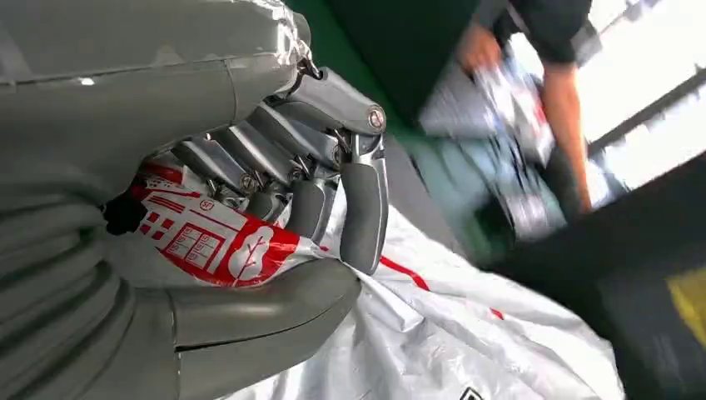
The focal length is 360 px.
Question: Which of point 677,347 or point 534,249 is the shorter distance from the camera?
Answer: point 677,347

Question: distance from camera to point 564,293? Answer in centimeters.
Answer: 18.4

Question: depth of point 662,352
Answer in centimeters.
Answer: 15.6

